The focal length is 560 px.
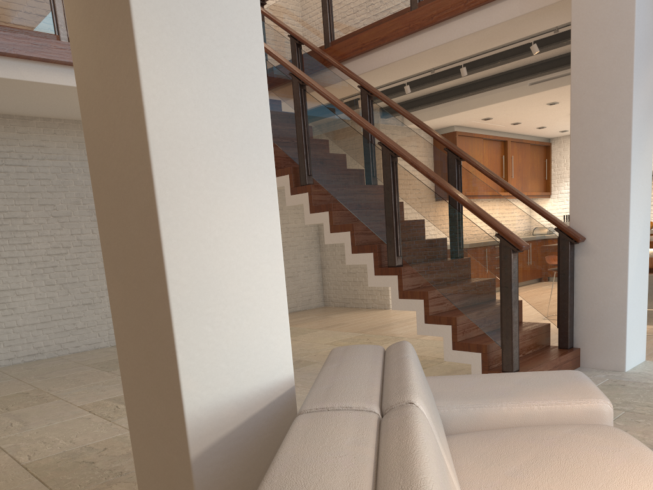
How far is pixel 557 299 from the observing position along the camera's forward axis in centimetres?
452

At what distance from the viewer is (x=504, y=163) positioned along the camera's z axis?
10.6 m

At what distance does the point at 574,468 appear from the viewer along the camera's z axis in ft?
5.33

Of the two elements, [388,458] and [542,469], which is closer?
[388,458]

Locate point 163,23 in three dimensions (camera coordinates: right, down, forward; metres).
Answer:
(-0.46, -0.61, 1.70)

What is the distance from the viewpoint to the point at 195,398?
1.67 metres

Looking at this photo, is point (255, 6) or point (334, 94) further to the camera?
point (334, 94)

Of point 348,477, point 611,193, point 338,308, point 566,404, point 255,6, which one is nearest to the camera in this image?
point 348,477

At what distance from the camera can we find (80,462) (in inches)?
123

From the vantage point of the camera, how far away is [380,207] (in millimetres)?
4697

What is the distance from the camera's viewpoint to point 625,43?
13.9ft

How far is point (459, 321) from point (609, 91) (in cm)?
197

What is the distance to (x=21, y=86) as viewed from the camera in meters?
5.79

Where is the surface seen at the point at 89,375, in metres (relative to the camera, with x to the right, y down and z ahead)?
(-2.44, 1.33, 5.56)

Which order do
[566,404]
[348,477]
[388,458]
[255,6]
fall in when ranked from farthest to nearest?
[566,404] > [255,6] > [388,458] > [348,477]

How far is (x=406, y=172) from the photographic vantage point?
4.48m

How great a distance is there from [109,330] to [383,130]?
4.39m

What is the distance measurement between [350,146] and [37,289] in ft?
14.4

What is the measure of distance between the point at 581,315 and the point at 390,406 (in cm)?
354

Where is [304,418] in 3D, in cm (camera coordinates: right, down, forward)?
(-6, 44, 139)

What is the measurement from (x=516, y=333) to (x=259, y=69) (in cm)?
273

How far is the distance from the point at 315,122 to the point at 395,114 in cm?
376

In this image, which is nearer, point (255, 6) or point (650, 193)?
point (255, 6)
